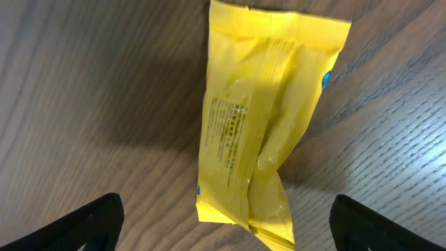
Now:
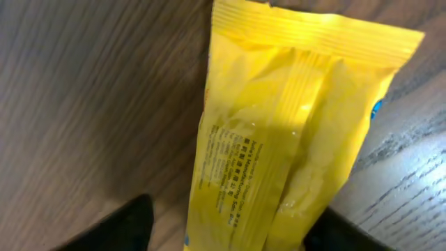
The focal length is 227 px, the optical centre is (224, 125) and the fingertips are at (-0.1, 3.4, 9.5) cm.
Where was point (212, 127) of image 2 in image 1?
[212, 100]
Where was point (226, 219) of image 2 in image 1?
[224, 164]
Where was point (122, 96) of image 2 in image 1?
[144, 84]
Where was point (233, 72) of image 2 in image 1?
[226, 58]
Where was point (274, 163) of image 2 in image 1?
[257, 120]
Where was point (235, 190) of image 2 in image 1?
[230, 142]
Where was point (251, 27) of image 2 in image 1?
[237, 24]
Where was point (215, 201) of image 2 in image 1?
[217, 152]
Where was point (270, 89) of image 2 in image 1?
[253, 68]
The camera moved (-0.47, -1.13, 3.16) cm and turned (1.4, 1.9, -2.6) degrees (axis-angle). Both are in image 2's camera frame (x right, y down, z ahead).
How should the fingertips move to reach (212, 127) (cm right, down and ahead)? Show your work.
Same point in image 1: (212, 100)
Lens distortion: small
With the camera's turn undone = (212, 100) rotated by (-1.4, -1.9, 2.6) degrees = (205, 105)
Disparity in y = 105 − 127 = -22 px
Pixels from centre = 105 − 125 = -20 px
Depth = (focal length × move down − pixels from centre × move ahead) / disparity = (227 × (-1.13) − (-20) × 3.16) / (-22) = (-256.51 − (-63.2)) / (-22) = -193.31 / (-22) = 8.8 cm
Right of the camera = (x − centre x) × depth / focal length = (212 − 224) × 8.8 / 227 = -0.5 cm
Down from the camera = (y − centre y) × depth / focal length = (127 − 125) × 8.8 / 227 = 0.1 cm
Offset = (right, down, depth) − fingertips = (-0.5, 0.1, 8.8) − (-0.1, 3.4, 9.5) = (-0.4, -3.3, -0.7) cm
Would the fingertips close on that exact spot? no
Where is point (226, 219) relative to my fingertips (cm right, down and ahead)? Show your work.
Same point in image 1: (224, 164)
Lens distortion: small
With the camera's turn undone = (224, 164) rotated by (-1.4, -1.9, 2.6) degrees = (215, 170)
Disparity in y = 170 − 219 = -49 px
Pixels from centre = 170 − 125 = 45 px
Depth = (focal length × move down − pixels from centre × move ahead) / disparity = (227 × (-1.13) − 45 × 3.16) / (-49) = (-256.51 − 142.2) / (-49) = -398.71 / (-49) = 8.1 cm
Right of the camera = (x − centre x) × depth / focal length = (226 − 224) × 8.1 / 227 = 0.1 cm
Down from the camera = (y − centre y) × depth / focal length = (219 − 125) × 8.1 / 227 = 3.4 cm
Offset = (right, down, depth) − fingertips = (0.1, 3.4, 8.1) − (-0.1, 3.4, 9.5) = (0.2, 0.0, -1.4) cm
Would the fingertips close on that exact spot? yes
